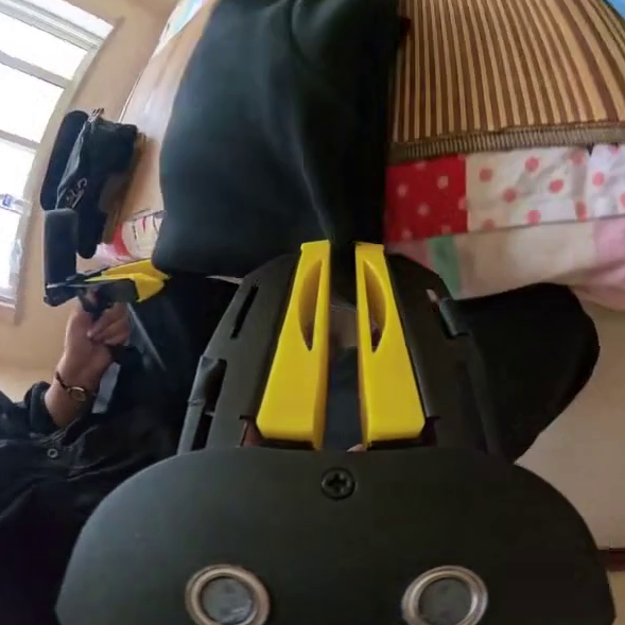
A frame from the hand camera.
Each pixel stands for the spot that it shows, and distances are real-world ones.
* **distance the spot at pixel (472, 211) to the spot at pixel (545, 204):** 5.1 centimeters
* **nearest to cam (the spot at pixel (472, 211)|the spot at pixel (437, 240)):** the spot at pixel (472, 211)
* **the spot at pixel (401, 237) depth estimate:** 22.0 centimeters
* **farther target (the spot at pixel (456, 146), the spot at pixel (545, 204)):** the spot at pixel (456, 146)
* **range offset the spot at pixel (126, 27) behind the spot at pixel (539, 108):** 111.8 centimeters
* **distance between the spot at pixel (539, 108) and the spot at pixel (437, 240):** 12.3 centimeters
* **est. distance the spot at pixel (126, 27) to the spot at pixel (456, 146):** 262.2 centimeters
